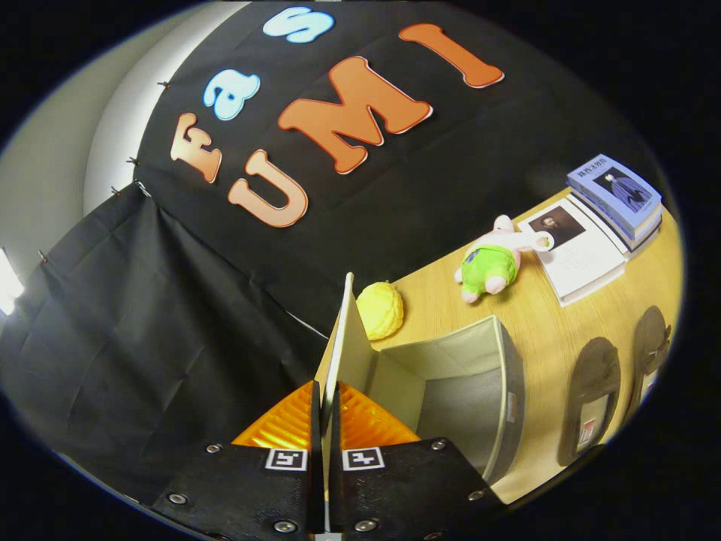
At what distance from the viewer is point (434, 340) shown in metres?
0.31

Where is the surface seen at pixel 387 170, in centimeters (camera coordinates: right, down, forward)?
(8.6, -33.3, 66.6)

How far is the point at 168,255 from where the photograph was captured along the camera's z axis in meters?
0.86

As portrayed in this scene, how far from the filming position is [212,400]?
736 millimetres

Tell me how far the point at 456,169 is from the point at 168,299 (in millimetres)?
1193

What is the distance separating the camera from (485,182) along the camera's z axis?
613 mm

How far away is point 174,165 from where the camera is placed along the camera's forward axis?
2.483 ft

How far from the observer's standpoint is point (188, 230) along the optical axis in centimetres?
98.9

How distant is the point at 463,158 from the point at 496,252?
365mm

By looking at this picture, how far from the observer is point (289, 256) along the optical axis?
0.98m

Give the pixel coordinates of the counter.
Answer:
(552,330)

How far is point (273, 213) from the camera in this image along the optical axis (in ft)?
2.80

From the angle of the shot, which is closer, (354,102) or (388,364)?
(388,364)

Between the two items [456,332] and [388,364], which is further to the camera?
[388,364]

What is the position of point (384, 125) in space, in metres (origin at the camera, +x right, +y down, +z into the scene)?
(0.083, -0.454, 0.562)

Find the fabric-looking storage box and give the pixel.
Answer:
(503,391)

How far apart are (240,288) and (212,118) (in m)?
0.85

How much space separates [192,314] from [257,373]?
41.9 cm

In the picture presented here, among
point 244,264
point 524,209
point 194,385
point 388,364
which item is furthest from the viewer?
point 244,264
